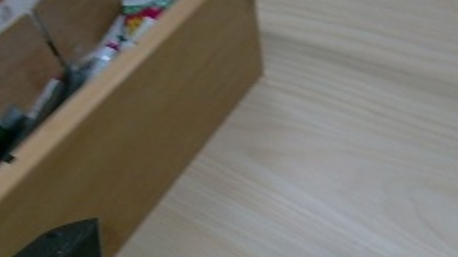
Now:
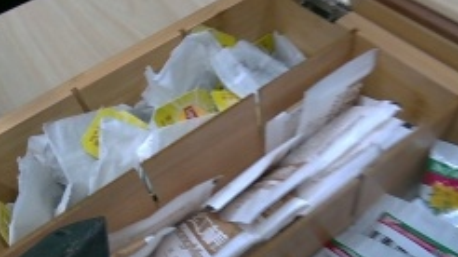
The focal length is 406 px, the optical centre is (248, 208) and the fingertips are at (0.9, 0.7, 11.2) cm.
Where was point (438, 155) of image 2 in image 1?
[127, 2]
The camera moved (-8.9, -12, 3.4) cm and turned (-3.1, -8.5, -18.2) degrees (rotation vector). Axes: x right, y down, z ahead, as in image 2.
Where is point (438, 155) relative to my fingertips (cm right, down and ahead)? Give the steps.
Match in image 1: (127, 2)
Lens distortion: small
With the camera's turn undone = (127, 2) rotated by (3.1, 8.5, 18.2) degrees = (260, -40)
Parallax in y = -40 - 155 = -195 px
Pixels from centre = -40 - 208 = -248 px
Depth = (focal length * move down - pixels from centre * move ahead) / parallax = (406 * (-12) - (-248) * 3.4) / (-195) = (-4872 - (-843.2)) / (-195) = -4028.8 / (-195) = 20.7 cm
Right of the camera = (x - centre x) * depth / focal length = (438 - 248) * 20.7 / 406 = 9.7 cm
Down from the camera = (y - centre y) * depth / focal length = (155 - 208) * 20.7 / 406 = -2.7 cm
Offset = (right, down, depth) - fingertips = (9.7, -2.7, 20.7) - (0.9, 0.7, 11.2) = (8.8, -3.4, 9.5) cm
Is that point where the fingertips would close? no
